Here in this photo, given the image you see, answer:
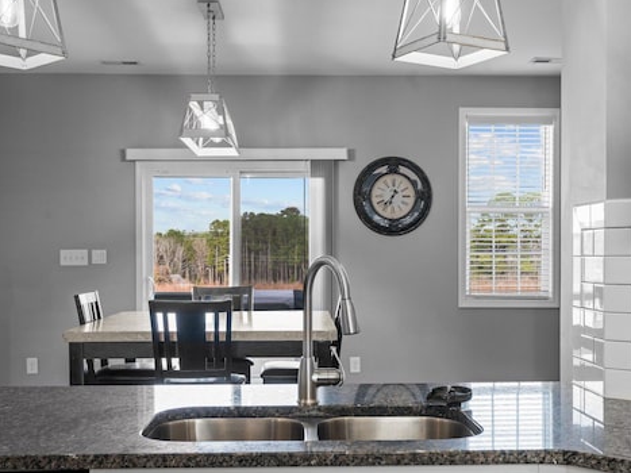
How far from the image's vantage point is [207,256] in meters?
5.48

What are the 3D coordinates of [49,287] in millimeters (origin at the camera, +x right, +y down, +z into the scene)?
(-2067, 394, 5351)

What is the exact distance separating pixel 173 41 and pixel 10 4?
305 cm

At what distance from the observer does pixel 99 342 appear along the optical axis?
3.36m

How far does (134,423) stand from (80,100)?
4360 mm

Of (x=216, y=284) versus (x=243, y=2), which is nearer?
(x=243, y=2)

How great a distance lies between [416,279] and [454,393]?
12.2 feet

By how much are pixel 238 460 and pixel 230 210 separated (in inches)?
168

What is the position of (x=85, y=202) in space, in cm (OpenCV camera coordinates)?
(-179, -27, 538)

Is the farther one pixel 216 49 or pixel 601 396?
pixel 216 49

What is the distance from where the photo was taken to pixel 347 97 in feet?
17.9

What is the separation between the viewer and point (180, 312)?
316 cm

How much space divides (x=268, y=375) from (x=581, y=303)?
2.24m

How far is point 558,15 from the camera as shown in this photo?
4.09 meters

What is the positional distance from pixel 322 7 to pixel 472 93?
1.96 metres

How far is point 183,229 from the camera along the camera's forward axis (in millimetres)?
5483

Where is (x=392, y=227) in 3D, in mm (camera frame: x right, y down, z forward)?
(604, -68, 5432)

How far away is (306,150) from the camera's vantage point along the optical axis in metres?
5.38

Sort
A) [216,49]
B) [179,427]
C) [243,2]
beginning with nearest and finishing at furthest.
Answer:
[179,427]
[243,2]
[216,49]

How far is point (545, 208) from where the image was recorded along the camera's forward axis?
18.1 feet

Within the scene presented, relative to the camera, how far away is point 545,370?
5.43 m

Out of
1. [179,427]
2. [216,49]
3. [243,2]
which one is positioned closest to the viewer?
[179,427]
